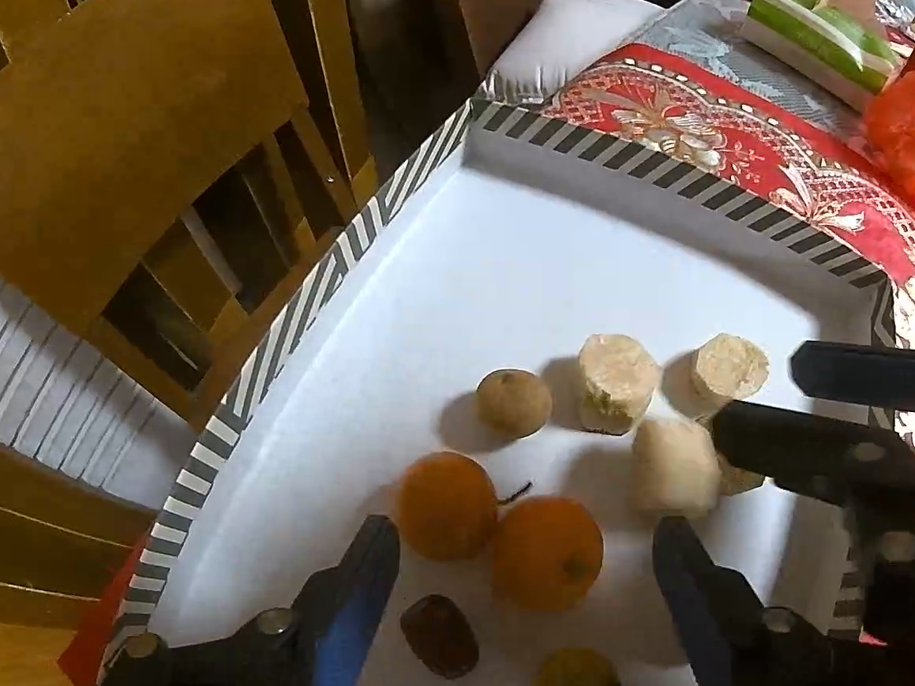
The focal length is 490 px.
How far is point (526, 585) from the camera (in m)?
0.132
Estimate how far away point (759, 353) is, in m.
0.179
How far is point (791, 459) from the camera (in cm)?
10.1
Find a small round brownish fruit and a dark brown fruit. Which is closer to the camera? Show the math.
Small round brownish fruit: at (513, 400), depth ≈ 16.0 cm
Dark brown fruit: at (440, 635), depth ≈ 13.3 cm
Depths: 13.3 < 16.0
Closer: dark brown fruit
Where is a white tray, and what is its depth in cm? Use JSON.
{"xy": [610, 276], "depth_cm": 20.9}
